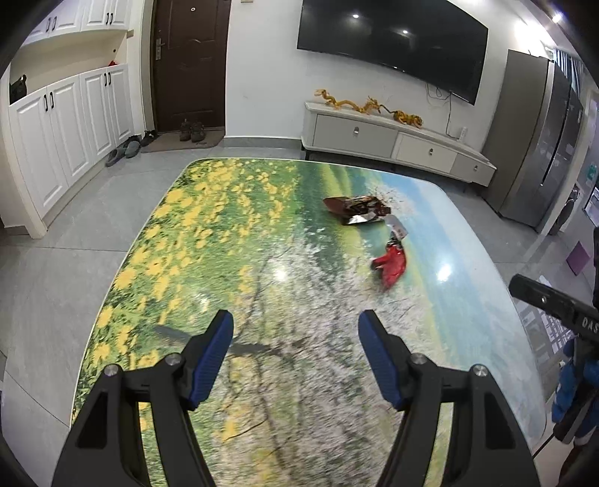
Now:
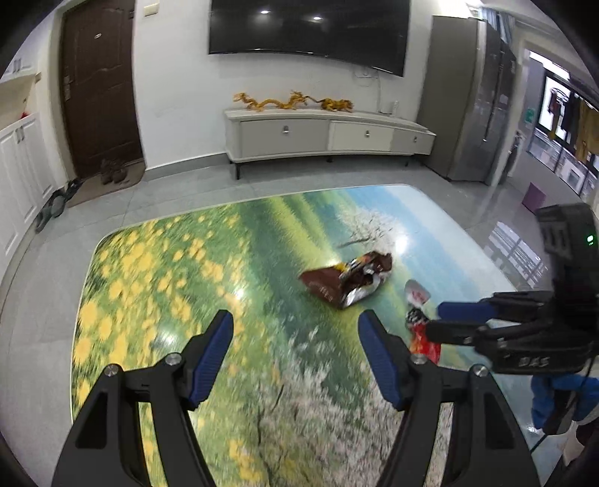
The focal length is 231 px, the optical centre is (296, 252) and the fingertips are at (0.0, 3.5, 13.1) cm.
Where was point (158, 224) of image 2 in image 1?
[229, 162]
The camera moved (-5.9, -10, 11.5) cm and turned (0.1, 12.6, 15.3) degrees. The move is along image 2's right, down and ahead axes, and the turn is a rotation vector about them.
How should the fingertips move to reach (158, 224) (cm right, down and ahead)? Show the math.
In image 1: (229, 162)
Lens distortion: too large to triangulate
Depth ≈ 28.5 cm
Right of the camera ≈ -19.7 cm
Down from the camera ≈ -4.0 cm
From the fingertips = (right, down, depth) - fingertips = (-19.7, -4.0, 28.5) - (0.0, 3.5, 13.1) = (-19.7, -7.5, 15.4) cm
Is that point where the fingertips would close? no
